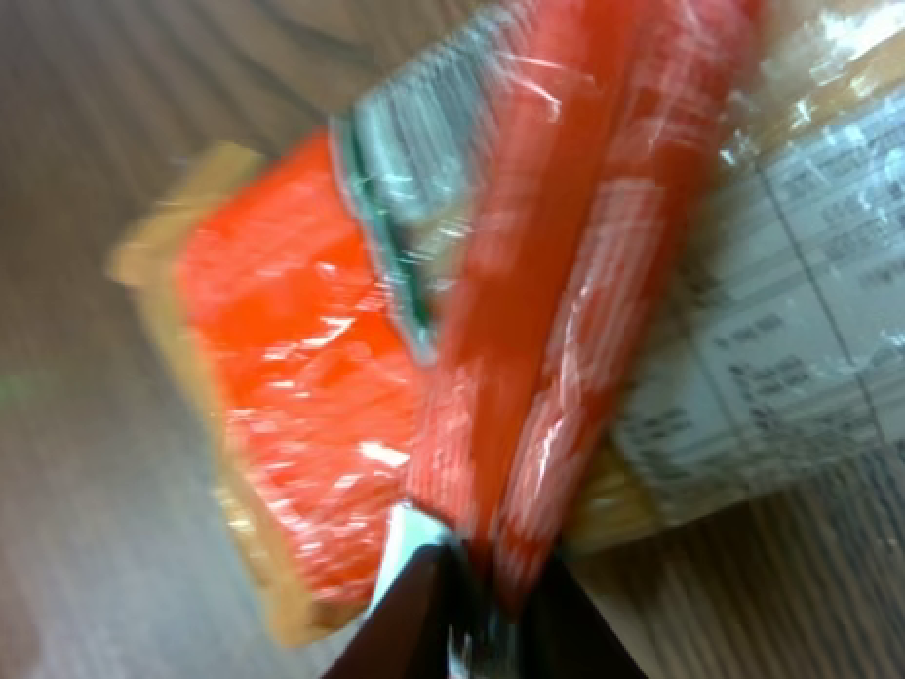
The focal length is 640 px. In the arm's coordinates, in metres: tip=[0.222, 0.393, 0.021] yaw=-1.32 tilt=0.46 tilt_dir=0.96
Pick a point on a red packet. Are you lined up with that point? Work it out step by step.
Red packet: at (556, 293)
Spot straight below the gripper: (492, 581)
Error right in the picture ~ 0.011 m
Error up in the picture ~ 0.043 m
Picture right, in the arm's axes = (cos(yaw), sin(yaw)) = (cos(-1.32), sin(-1.32)) = (0.248, -0.969)
Picture up, in the arm's axes = (-sin(yaw), cos(yaw)) = (0.969, 0.248)
Move = error right * picture right + error up * picture up = 0.011 * (0.248, -0.969) + 0.043 * (0.969, 0.248) = (0.044, 0.000) m
Goal = tip + move = (0.222, 0.393) + (0.044, 0.000) = (0.266, 0.393) m
Distance to move = sqrt(0.044**2 + 0.000**2) = 0.044 m
Lined up (within 0.02 m)? 0.044 >= 0.02, so no
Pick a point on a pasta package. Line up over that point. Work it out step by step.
Pasta package: at (890, 215)
Spot straight below the gripper: (492, 581)
Error right in the picture ~ 0.049 m
Error up in the picture ~ 0.053 m
Picture right, in the arm's axes = (cos(yaw), sin(yaw)) = (cos(-1.32), sin(-1.32)) = (0.248, -0.969)
Picture up, in the arm's axes = (-sin(yaw), cos(yaw)) = (0.969, 0.248)
Move = error right * picture right + error up * picture up = 0.049 * (0.248, -0.969) + 0.053 * (0.969, 0.248) = (0.064, -0.034) m
Goal = tip + move = (0.222, 0.393) + (0.064, -0.034) = (0.286, 0.359) m
Distance to move = sqrt(0.064**2 + (-0.034)**2) = 0.072 m
Lined up already (within 0.02 m)? 0.072 >= 0.02, so no
